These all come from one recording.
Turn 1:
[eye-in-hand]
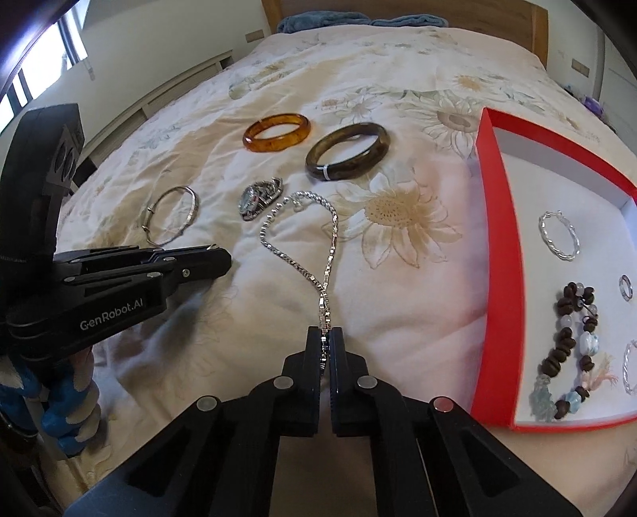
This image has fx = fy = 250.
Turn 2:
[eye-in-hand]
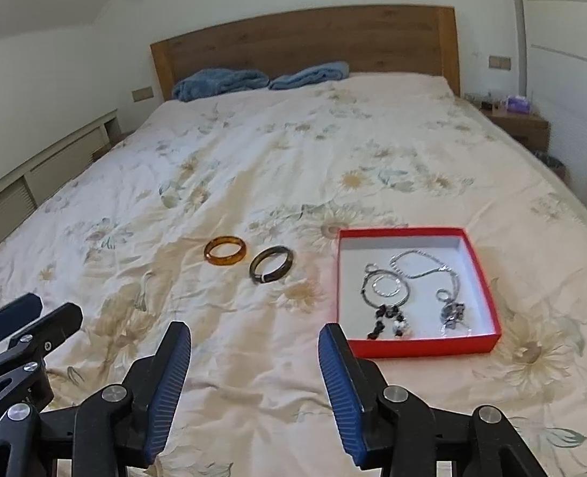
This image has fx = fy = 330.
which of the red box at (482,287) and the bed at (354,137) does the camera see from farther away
The bed lies farther out.
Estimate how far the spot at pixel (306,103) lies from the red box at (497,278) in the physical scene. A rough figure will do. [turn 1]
The distance is about 30 cm.
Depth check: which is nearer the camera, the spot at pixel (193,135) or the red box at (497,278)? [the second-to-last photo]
The red box at (497,278), I think.
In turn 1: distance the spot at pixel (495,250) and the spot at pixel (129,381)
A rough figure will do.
About 23 cm apart.
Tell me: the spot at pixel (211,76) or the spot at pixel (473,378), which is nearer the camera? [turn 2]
The spot at pixel (473,378) is closer.
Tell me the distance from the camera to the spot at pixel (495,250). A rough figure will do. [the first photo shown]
About 10 cm from the camera.
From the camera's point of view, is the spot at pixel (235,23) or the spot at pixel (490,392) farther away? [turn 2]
Probably the spot at pixel (235,23).
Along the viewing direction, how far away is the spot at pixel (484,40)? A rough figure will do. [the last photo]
Somewhere near 150 cm.
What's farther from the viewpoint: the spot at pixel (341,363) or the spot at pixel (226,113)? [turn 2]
I think the spot at pixel (226,113).
